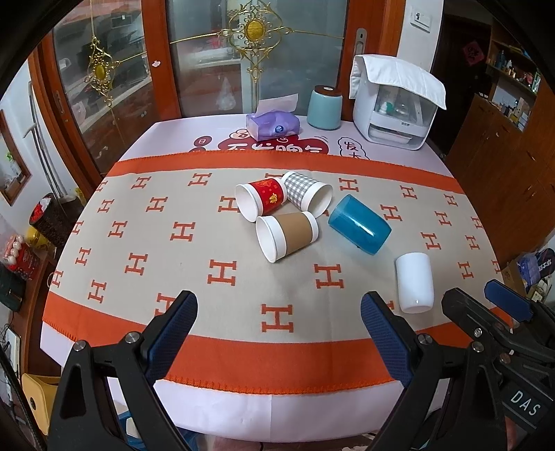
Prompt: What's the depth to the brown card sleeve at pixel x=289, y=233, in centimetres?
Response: 31.0 centimetres

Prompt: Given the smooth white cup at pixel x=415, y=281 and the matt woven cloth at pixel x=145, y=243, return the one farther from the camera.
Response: The matt woven cloth

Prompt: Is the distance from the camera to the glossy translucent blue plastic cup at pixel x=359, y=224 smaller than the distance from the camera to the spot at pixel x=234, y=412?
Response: Nope

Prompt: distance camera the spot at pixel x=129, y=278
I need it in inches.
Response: 12.3 inches

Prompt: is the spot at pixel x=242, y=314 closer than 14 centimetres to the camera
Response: Nope

